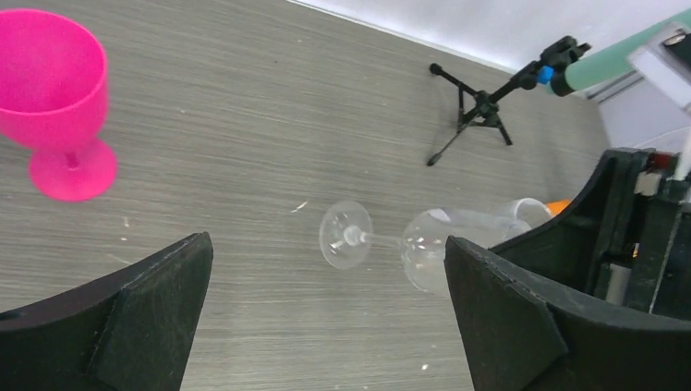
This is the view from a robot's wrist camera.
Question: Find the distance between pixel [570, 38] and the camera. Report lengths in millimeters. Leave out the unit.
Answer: 479

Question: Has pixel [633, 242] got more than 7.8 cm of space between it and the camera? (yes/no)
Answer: yes

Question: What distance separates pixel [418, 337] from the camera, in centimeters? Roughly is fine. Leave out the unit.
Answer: 48

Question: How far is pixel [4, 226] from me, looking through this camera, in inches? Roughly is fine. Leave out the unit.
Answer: 14

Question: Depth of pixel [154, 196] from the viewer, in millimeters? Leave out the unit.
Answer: 412

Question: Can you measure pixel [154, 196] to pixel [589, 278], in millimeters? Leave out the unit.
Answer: 388

